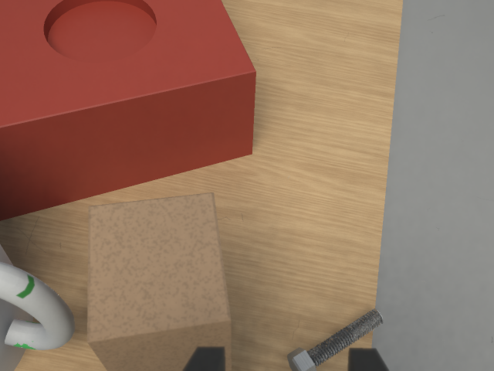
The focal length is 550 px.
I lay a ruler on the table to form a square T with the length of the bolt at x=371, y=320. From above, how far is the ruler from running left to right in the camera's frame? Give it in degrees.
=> 58
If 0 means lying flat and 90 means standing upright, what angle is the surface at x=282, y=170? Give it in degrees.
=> 0
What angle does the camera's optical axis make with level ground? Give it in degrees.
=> 57
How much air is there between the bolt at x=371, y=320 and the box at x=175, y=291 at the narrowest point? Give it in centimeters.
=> 2.5
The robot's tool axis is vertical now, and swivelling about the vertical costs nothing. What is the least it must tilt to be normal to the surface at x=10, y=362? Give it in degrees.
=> 87
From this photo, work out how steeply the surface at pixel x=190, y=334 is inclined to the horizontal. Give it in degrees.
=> 90
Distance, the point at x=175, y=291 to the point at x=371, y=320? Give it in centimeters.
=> 11.9
